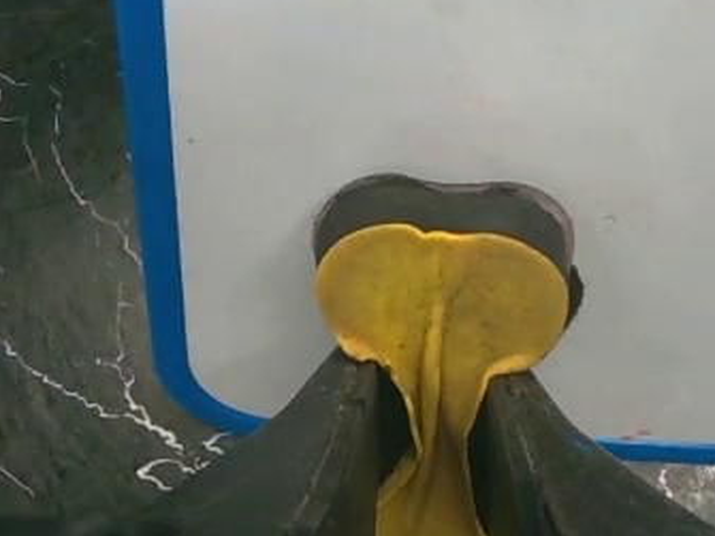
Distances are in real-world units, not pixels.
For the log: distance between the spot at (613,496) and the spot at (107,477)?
approximately 4.5 inches

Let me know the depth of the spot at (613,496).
approximately 3.4 inches

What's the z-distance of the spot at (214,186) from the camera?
approximately 5.3 inches

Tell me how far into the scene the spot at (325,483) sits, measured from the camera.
approximately 3.5 inches

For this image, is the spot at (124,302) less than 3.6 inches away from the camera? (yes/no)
no

